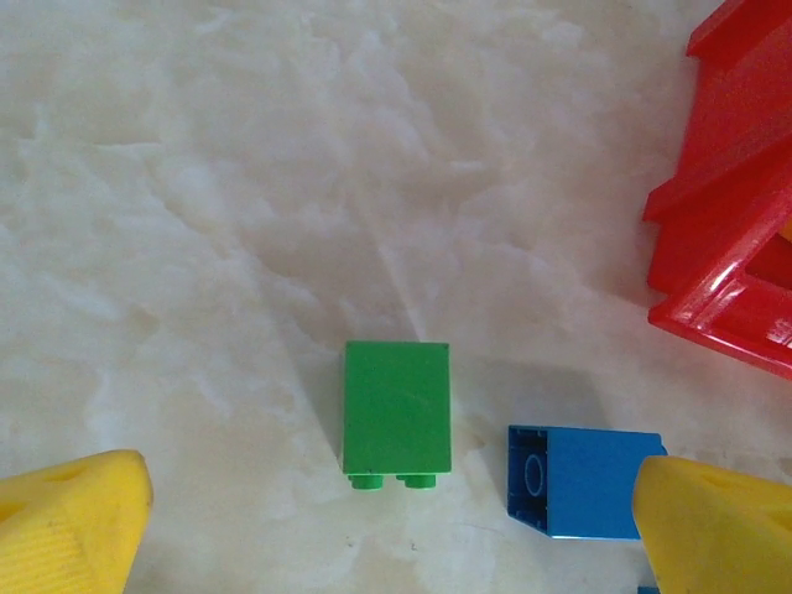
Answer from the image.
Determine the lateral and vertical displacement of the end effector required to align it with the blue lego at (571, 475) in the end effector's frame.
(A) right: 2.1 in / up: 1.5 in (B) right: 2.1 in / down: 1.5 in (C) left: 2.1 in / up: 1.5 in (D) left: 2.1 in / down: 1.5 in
(B)
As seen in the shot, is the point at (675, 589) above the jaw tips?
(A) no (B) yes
(A)
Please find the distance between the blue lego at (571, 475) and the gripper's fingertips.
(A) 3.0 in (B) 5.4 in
(A)
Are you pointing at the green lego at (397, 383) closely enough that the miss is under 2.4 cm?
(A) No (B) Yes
(B)
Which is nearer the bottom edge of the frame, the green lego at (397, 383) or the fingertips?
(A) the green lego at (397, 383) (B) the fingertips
(B)
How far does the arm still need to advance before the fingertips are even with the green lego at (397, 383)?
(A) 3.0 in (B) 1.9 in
(B)
